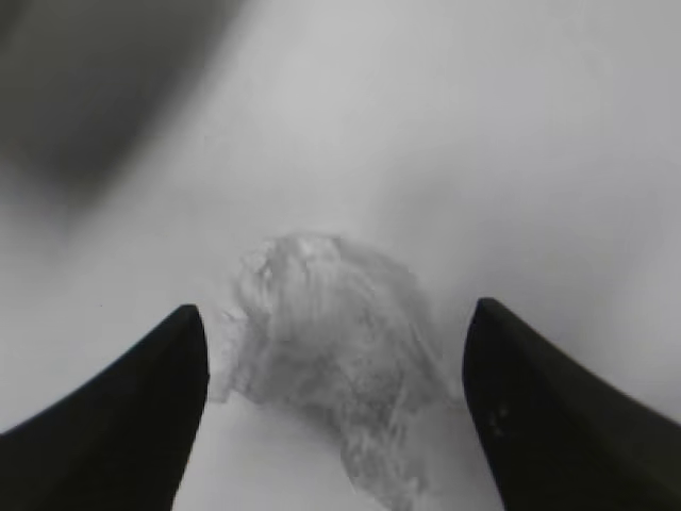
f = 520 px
depth at the surface at (x=293, y=374) = 184 mm
the surface at (x=354, y=419) range from camera = 179 mm
the surface at (x=414, y=407) distance to camera = 179 mm
